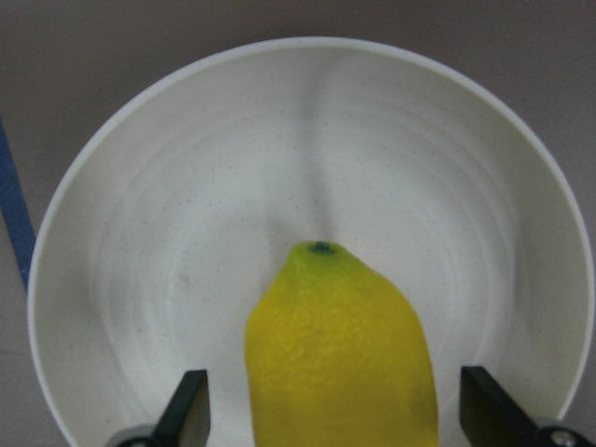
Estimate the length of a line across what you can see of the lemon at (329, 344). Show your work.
Real size ≈ 5.4 cm
Edge pixels: (245, 344), (426, 344)
Size in pixels = 426 − 245 = 181 px
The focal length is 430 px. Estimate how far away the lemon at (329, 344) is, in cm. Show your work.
Depth = focal length × real size ÷ size in pixels = 430 × 5.4 ÷ 181 = 12.8 cm
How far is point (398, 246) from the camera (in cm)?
17.1
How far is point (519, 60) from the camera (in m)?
0.159
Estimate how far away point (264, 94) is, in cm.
14.8
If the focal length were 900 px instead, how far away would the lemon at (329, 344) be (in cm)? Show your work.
Depth = focal length × real size ÷ size in pixels = 900 × 5.4 ÷ 181 = 26.9 cm
